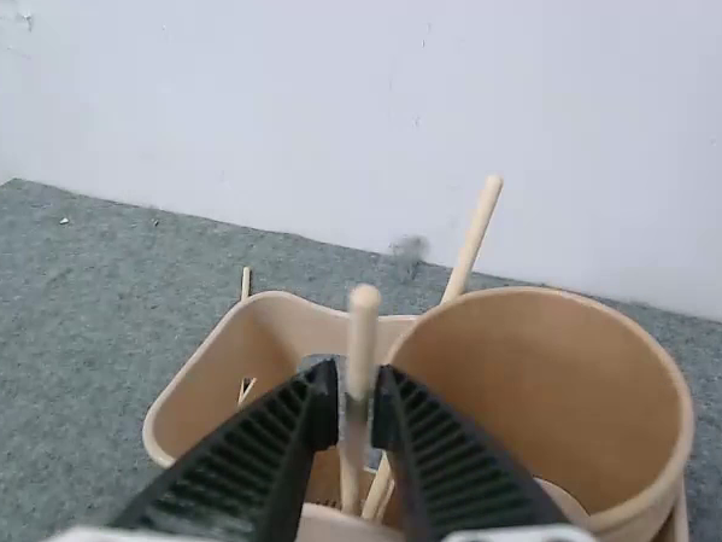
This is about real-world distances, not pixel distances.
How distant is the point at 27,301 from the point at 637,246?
1.555 feet

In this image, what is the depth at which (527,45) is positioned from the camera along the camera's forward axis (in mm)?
338

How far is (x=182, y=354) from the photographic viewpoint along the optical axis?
38.8 cm

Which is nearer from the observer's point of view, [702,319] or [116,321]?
[702,319]

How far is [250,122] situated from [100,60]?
5.64 inches

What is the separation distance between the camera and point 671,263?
0.39 metres

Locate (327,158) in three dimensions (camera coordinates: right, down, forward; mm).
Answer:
(-28, -93, 452)

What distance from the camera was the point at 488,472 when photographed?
88 mm

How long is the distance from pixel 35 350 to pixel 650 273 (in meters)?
0.46

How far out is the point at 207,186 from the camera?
20.77 inches

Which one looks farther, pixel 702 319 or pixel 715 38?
pixel 702 319

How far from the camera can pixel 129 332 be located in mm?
409

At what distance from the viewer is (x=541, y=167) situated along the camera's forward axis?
0.39m

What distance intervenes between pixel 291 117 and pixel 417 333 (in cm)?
32.1

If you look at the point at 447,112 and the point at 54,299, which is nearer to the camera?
the point at 447,112

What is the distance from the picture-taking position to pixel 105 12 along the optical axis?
440mm

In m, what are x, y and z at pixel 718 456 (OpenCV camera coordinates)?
(0.200, 0.104, 0.297)

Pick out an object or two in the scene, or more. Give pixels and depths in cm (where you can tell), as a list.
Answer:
- plain white wall (346, 98): 41.0 cm
- chopstick (363, 320)
